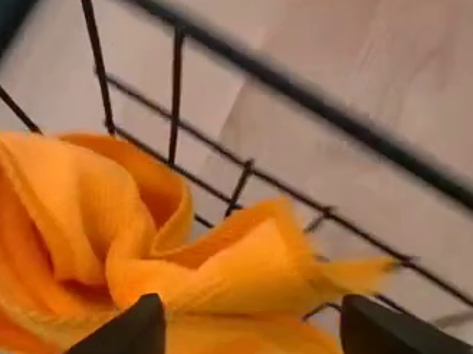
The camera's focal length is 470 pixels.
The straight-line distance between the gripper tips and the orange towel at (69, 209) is 5.6 centimeters.
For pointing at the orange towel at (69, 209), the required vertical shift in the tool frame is up.
